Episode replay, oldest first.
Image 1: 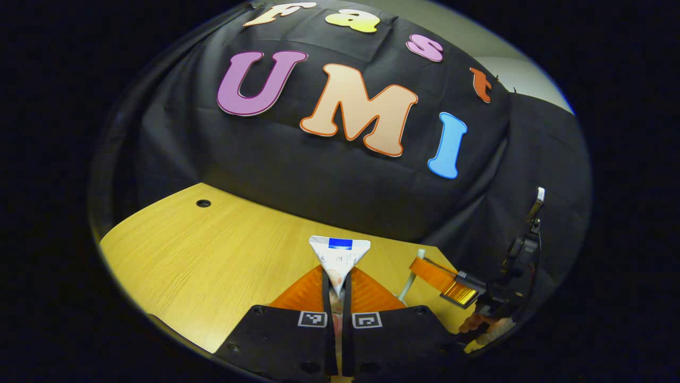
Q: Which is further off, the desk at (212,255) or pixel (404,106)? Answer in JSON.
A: {"estimate": "pixel (404,106)"}
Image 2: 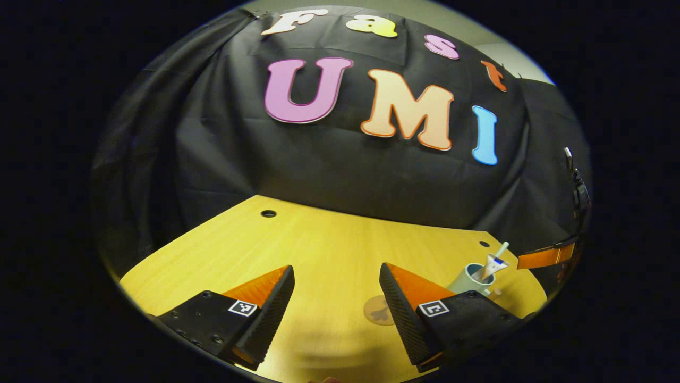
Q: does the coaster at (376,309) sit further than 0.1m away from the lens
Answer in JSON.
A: {"estimate": true}
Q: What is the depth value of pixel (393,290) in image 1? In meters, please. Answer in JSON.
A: {"estimate_m": 0.373}
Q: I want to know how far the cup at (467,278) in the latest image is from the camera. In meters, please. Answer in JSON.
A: {"estimate_m": 0.201}
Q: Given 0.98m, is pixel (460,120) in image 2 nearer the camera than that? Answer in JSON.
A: {"estimate": true}
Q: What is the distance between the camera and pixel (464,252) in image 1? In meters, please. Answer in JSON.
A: {"estimate_m": 0.620}
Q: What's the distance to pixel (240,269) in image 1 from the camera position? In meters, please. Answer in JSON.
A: {"estimate_m": 0.289}
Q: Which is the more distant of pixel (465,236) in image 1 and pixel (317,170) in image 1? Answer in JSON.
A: {"estimate": "pixel (465,236) in image 1"}
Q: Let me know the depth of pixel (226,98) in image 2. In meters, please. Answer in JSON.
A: {"estimate_m": 0.443}
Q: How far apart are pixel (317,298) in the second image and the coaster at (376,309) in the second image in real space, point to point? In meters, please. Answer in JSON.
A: {"estimate_m": 0.110}
